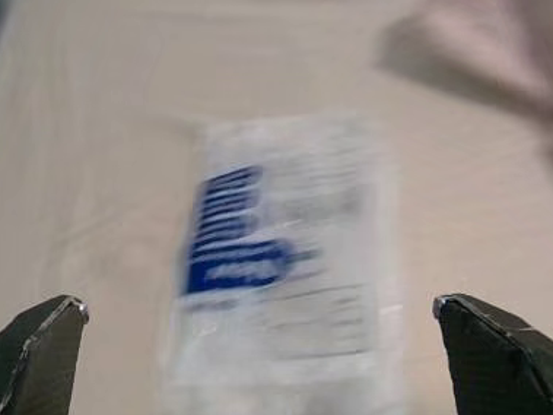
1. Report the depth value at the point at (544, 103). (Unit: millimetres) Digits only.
498
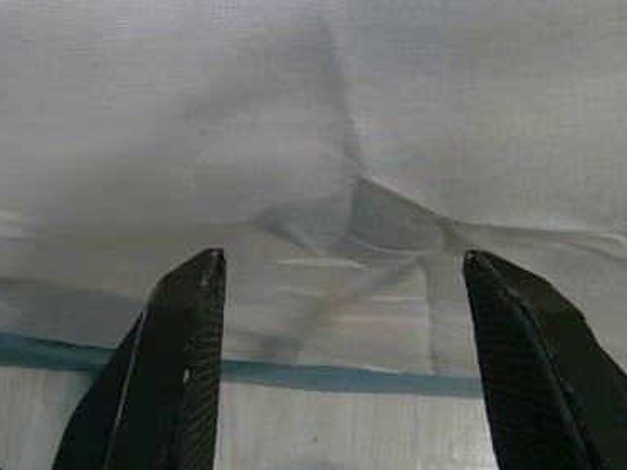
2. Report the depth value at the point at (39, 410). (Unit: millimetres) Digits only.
563
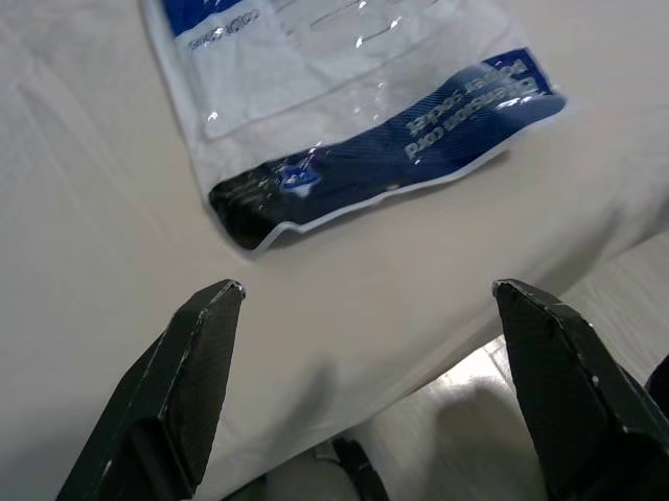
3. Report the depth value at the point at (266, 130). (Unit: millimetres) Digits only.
234
